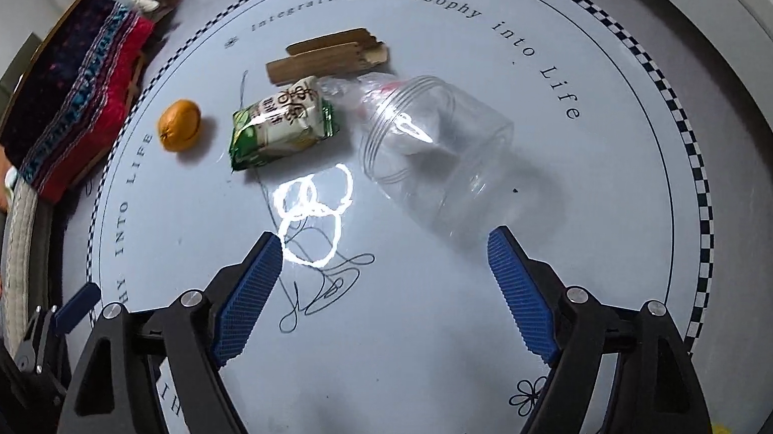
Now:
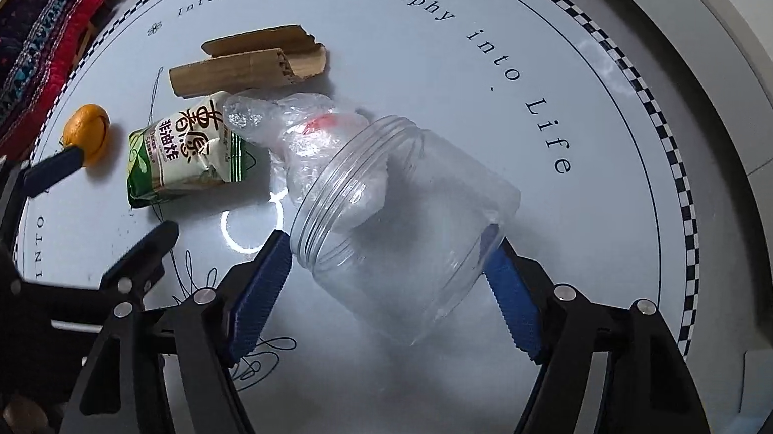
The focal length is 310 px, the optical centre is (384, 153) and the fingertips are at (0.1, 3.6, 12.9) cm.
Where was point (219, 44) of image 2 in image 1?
[301, 46]
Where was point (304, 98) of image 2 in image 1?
[376, 75]
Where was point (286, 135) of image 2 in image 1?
[366, 98]
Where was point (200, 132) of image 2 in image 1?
[299, 103]
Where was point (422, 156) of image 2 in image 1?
[455, 106]
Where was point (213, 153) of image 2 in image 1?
[310, 116]
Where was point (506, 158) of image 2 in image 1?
[526, 110]
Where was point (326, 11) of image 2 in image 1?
[381, 18]
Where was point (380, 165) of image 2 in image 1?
[419, 106]
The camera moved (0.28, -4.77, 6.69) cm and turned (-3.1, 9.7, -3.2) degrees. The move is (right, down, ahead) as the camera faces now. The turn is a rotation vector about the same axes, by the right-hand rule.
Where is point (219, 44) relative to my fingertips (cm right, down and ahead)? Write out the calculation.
Match in image 1: (301, 46)
Lens distortion: too large to triangulate
Depth by eye: about 20.8 cm
Right of the camera: about -13.0 cm
Down from the camera: about -8.6 cm
From the fingertips = (right, down, depth) - fingertips = (-13.0, -8.6, 20.8) - (0.1, 3.6, 12.9) = (-13.1, -12.2, 7.9) cm
Is that point where the fingertips would close? no
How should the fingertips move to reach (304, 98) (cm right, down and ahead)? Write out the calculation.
Match in image 1: (376, 75)
Lens distortion: small
Corrected for the turn = (376, 75) rotated by (3.1, -9.7, 3.2) degrees = (327, 53)
Shift in y = 53 - 98 = -45 px
Pixels from centre = 53 - 153 = -100 px
Depth = (focal length * move down - pixels from centre * move ahead) / shift = (310 * (-4.77) - (-100) * 6.69) / (-45) = (-1478.7 - (-669)) / (-45) = -809.7 / (-45) = 18.0 cm
Right of the camera: about -4.8 cm
Down from the camera: about -3.3 cm
From the fingertips = (right, down, depth) - fingertips = (-4.8, -3.3, 18.0) - (0.1, 3.6, 12.9) = (-4.9, -6.9, 5.1) cm
Is that point where the fingertips would close? no
